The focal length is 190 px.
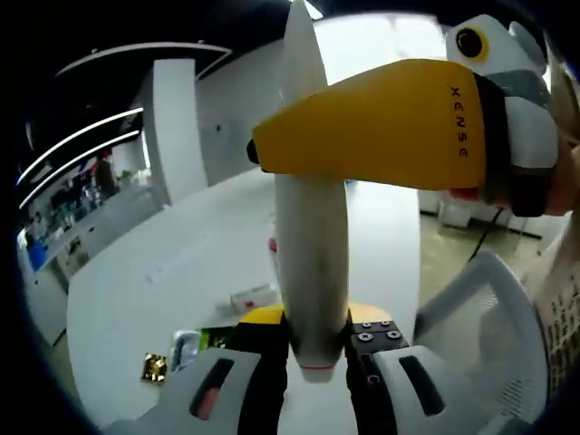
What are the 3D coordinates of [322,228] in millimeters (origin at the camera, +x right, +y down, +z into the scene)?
(5, 2, 65)

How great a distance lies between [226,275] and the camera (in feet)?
1.31

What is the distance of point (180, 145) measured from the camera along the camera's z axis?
2.07 metres

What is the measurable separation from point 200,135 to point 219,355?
364.4cm

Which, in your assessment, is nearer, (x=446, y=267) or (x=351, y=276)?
(x=351, y=276)

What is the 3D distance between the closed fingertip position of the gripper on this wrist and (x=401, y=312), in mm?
246

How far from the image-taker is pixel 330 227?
0.216 feet

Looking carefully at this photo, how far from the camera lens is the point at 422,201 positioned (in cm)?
190.6

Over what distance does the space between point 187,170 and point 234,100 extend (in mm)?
1279

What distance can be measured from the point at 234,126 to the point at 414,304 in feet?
10.18

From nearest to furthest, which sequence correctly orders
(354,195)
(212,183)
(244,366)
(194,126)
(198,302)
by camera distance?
(244,366) → (198,302) → (354,195) → (194,126) → (212,183)

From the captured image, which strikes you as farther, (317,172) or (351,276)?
(351,276)

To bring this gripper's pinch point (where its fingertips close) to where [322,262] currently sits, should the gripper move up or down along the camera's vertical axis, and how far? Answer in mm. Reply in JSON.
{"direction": "up", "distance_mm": 37}

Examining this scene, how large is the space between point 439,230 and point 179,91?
3.63 meters

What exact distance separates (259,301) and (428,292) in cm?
123.4

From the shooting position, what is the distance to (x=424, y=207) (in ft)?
6.29

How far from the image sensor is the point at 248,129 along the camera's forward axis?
2.50 m

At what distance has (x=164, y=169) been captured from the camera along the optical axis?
1940 mm

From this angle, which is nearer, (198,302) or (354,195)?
(198,302)

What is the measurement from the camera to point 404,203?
659mm

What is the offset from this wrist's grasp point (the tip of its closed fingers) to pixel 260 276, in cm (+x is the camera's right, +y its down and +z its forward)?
(-10.0, 6.4, 26.9)

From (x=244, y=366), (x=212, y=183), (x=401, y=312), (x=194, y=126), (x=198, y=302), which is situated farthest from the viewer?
(x=212, y=183)

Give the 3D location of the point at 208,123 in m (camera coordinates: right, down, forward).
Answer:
(-1.690, -1.693, 2.639)

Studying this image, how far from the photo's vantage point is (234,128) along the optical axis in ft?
8.41

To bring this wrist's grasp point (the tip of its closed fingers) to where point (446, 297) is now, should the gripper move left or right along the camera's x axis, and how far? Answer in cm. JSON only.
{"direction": "right", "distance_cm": 21.8}

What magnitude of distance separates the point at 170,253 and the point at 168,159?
7.388 ft

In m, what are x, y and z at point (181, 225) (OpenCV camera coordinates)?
(-0.512, 0.008, 0.658)
